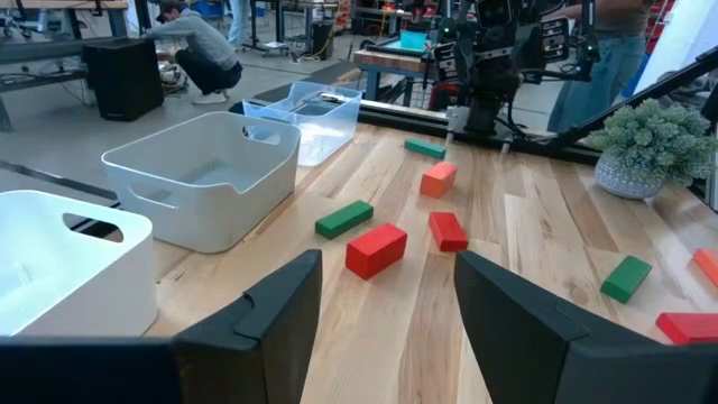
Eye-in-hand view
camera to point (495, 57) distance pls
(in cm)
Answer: Roughly 55.1 cm.
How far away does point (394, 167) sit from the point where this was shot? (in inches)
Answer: Somewhere near 23.0 in.
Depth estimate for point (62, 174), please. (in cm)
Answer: Close to 233.3 cm.
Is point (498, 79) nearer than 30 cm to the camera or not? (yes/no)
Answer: No
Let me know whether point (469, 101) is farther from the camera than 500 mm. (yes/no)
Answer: Yes
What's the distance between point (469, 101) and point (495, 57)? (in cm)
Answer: The distance is about 17.7 cm.
